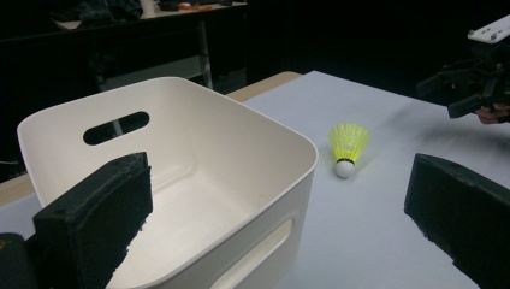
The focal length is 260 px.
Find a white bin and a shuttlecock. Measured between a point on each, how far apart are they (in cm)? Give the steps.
White bin: at (232, 163), depth ≈ 33.3 cm
Shuttlecock: at (349, 135), depth ≈ 41.2 cm
Difference across the image ≈ 18.1 cm
Depth difference = 41.2 - 33.3 = 7.9 cm
Distance = √(difference across the image² + depth difference²) = √(18.1² + 7.9²) = 19.7 cm
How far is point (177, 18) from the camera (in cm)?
115.1
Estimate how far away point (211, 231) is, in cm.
31.9
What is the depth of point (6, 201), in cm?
39.7
